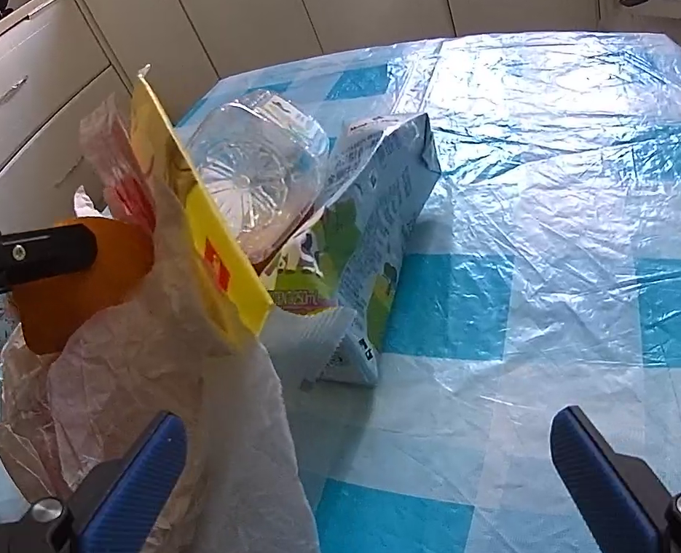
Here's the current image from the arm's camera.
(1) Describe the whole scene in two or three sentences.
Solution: Used packaging, including a clear plastic bottle, a carton and crumpled wrapping, is gathered on the left of a table with a shiny blue and white checked plastic cover. The right side of the table is mostly empty, and pale cabinets stand in the background. Two dark blue gripper fingers show at the bottom of the view.
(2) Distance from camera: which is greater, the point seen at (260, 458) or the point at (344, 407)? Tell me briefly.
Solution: The point at (344, 407) is further.
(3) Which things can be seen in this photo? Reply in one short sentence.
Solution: A clear plastic bottle, a drink carton, a yellow packet, crumpled translucent wrapping, an orange object and a checked table cover are in view.
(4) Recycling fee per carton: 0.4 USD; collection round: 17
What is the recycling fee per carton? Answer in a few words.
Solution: 0.4 USD per carton
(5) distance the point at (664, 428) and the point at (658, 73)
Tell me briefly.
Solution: Around 27.0 centimetres.
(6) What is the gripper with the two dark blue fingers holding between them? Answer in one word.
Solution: Nothing
